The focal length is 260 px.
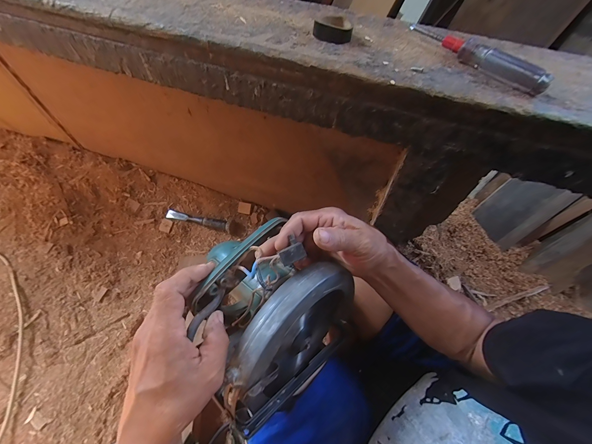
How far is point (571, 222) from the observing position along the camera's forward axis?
704 millimetres

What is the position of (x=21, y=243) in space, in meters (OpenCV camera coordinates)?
(-0.887, 0.068, 0.848)

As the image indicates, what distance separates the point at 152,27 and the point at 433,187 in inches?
17.70

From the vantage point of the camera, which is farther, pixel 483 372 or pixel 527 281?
pixel 527 281

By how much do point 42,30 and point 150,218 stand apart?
57.6 centimetres

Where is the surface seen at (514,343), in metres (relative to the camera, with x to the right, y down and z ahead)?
(0.252, 0.140, 0.304)

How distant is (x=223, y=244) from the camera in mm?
428

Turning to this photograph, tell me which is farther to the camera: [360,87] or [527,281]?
[527,281]

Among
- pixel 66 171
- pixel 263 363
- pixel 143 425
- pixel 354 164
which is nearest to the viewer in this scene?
pixel 143 425

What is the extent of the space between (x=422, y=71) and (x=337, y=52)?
0.11 metres

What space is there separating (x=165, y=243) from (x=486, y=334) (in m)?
0.85

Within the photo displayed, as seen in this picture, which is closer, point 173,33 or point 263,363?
point 263,363

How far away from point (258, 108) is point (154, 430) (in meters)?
0.38

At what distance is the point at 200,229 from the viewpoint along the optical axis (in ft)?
2.90

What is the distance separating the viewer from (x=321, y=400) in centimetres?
38.3

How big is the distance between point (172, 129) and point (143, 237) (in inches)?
15.29

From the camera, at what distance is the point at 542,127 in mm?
304

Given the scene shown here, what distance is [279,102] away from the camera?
0.37m

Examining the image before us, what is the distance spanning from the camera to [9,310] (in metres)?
0.74

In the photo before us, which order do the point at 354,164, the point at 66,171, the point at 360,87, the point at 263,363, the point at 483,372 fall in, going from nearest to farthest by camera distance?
the point at 263,363 → the point at 360,87 → the point at 483,372 → the point at 354,164 → the point at 66,171

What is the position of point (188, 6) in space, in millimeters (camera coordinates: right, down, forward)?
(-150, -301, 367)

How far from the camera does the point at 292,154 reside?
0.65 metres

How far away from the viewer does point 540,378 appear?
25.9 cm
